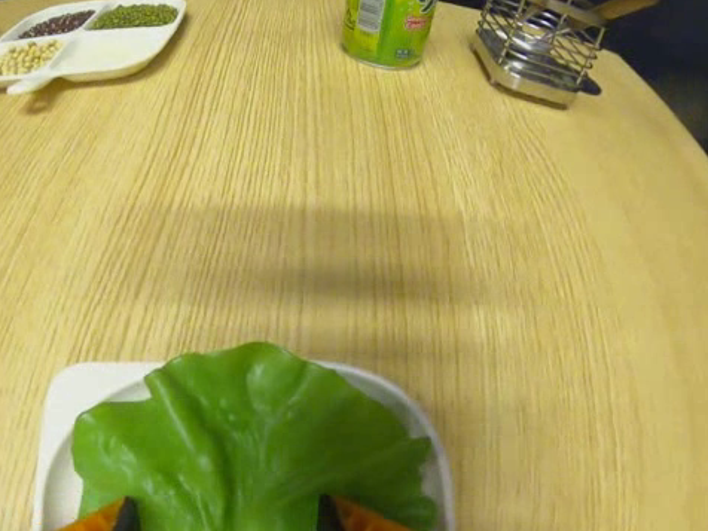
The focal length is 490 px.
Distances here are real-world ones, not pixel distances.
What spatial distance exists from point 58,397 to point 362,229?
15.2 cm

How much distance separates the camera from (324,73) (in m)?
0.31

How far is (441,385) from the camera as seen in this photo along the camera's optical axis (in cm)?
18.2

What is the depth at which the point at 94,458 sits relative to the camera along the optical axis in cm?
12.7

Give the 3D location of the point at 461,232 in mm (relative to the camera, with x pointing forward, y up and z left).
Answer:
(234, 19, -53)

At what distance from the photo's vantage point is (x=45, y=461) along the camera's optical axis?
0.13m

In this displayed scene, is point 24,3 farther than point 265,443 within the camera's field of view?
Yes

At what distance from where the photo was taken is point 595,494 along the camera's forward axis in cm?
16.4

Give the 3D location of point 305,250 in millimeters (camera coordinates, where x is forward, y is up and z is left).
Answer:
(210, 7, 21)

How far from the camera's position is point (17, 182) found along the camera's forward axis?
0.692 ft

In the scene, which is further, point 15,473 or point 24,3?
point 24,3

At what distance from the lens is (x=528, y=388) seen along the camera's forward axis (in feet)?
0.62

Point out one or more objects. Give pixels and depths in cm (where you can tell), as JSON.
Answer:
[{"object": "wire holder", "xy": [537, 33]}, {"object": "wooden table", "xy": [307, 204], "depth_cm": 22.8}, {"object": "white tray", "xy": [76, 397], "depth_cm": 14.6}, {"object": "leafy greens", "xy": [240, 457], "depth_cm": 13.4}]

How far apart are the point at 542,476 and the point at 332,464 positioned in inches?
3.51

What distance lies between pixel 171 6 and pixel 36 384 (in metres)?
0.35

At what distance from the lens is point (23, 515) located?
4.67 inches

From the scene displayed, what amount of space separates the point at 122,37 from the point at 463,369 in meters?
0.33

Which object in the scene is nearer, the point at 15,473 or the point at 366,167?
the point at 15,473
